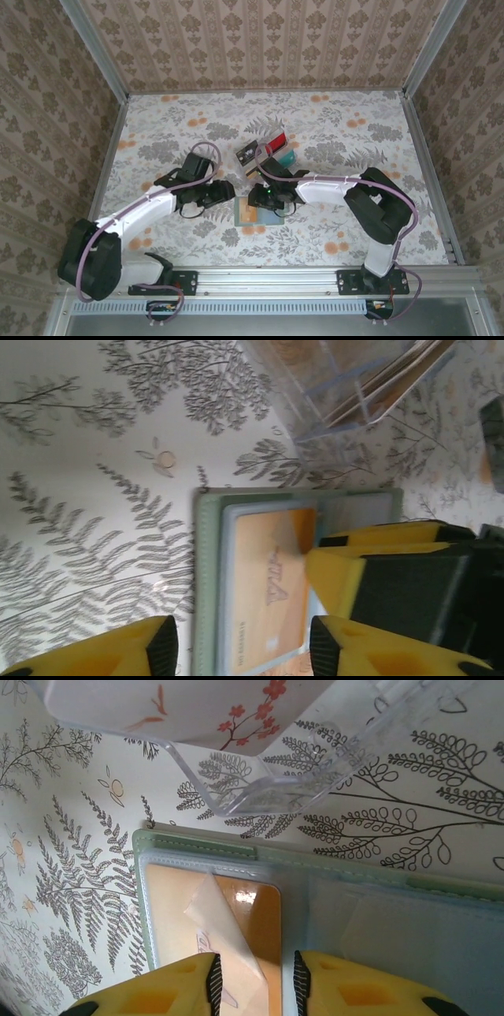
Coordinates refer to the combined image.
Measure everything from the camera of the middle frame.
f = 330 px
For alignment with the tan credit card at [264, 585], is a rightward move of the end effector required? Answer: Yep
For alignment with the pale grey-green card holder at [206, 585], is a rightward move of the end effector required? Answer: Nope
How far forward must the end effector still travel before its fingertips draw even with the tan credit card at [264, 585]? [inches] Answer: 2.8 inches
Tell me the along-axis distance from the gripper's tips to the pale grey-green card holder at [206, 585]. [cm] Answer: 5.6 centimeters
